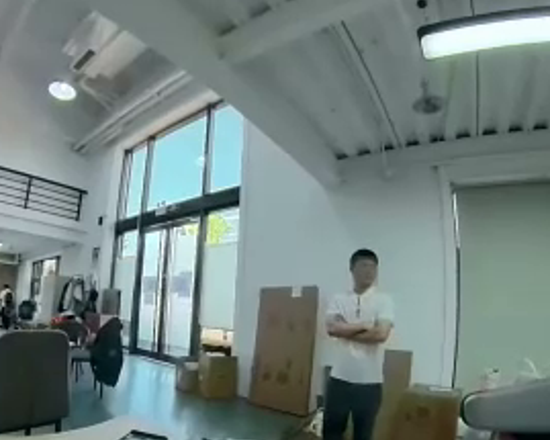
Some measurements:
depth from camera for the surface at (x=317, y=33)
Approximately 71.6 inches.
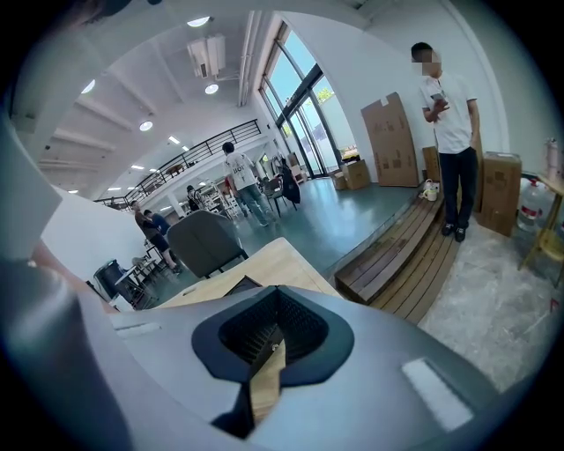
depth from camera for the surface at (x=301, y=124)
Approximately 133.7 inches.
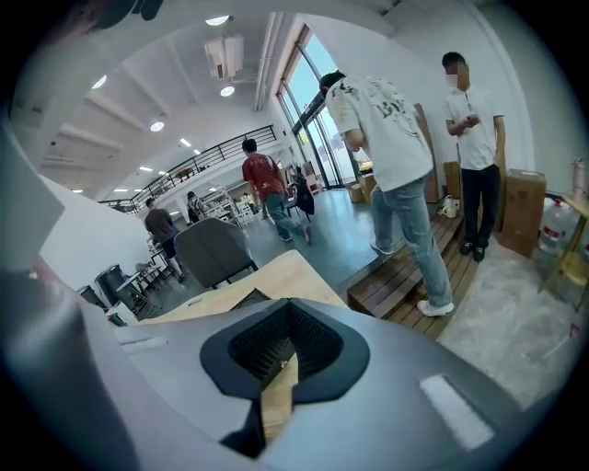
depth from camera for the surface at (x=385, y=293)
Approximately 32.5 inches.
